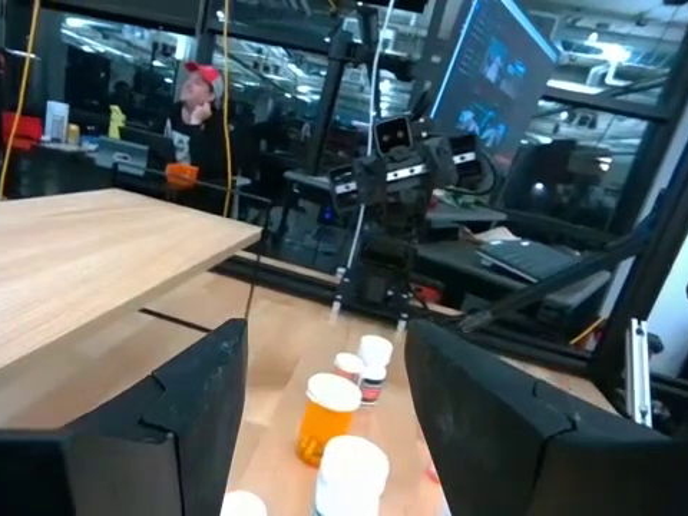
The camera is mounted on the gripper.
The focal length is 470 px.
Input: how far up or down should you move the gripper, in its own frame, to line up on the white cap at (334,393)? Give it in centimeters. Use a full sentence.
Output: In the gripper's frame, the vertical correction needed to align with the white cap at (334,393) is 17.9 centimeters down.
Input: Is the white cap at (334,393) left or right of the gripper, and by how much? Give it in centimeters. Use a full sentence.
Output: Laterally, the white cap at (334,393) lies away from the gripper tips by 2.9 centimeters to the right.
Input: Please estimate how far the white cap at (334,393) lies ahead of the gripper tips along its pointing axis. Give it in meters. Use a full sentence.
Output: Depth-wise, along the approach, the white cap at (334,393) lies in front of the fingers by 0.229 meters.
